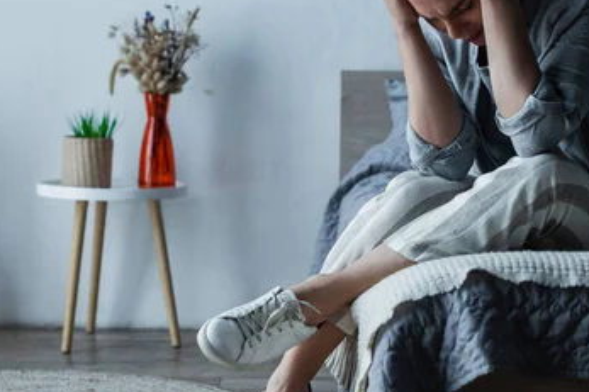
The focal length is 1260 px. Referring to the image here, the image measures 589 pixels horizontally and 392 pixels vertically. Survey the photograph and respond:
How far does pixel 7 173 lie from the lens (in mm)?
3609

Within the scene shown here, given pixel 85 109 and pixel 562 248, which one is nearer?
pixel 562 248

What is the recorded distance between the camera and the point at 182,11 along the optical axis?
11.7ft

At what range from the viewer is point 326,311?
1.82 meters

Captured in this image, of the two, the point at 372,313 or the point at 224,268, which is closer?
the point at 372,313

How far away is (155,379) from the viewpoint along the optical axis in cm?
292

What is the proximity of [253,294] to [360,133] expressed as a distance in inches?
21.9

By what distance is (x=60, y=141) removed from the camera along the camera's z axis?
361cm

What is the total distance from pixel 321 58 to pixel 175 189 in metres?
0.59

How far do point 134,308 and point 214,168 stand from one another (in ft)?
1.51

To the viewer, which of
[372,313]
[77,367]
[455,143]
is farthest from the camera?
[77,367]

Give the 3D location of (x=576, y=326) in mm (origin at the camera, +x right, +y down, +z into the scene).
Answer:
(361, 167, 1610)

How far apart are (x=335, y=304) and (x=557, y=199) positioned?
35cm

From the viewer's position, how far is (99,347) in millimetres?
3359

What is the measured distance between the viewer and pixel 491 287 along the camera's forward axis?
1609 millimetres

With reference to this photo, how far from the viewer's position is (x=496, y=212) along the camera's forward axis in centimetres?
177

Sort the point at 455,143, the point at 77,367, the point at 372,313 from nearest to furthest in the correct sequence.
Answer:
1. the point at 372,313
2. the point at 455,143
3. the point at 77,367

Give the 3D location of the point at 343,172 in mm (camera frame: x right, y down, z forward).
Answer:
(138, -67, 3542)

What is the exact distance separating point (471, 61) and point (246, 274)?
5.38ft

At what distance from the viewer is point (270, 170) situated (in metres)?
3.61

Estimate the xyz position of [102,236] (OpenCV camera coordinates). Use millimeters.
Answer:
(-518, 110, 3412)

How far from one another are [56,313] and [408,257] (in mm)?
2027

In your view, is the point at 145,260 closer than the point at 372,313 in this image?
No
